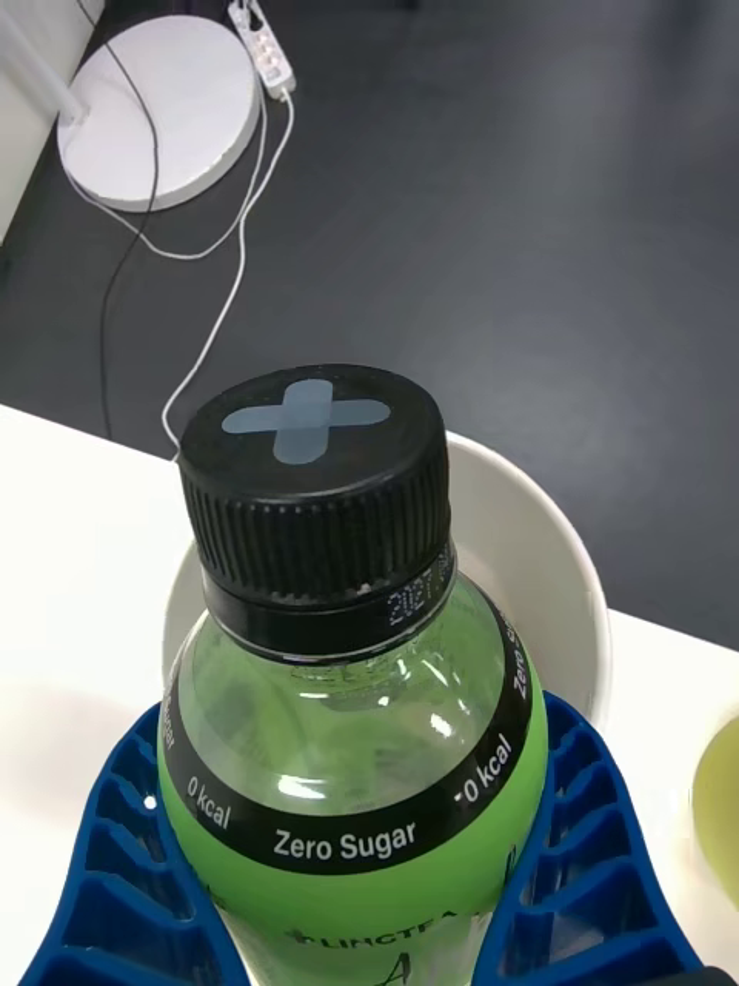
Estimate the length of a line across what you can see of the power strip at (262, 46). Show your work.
Actual size ~ 7.5 cm
Opposite edges: (249, 53), (276, 40)
Apparent size = sqrt((276 - 249)**2 + (53 - 40)**2) = 30 px
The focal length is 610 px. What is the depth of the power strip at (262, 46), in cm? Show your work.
Distance from the camera = focal length * actual size / apparent size = 610 * 7.5 / 30 = 152.5 cm
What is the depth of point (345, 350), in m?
1.336
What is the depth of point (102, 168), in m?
1.552
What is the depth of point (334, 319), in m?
1.360
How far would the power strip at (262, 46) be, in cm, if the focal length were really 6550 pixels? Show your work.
Distance from the camera = focal length * actual size / apparent size = 6550 * 7.5 / 30 = 1637.5 cm
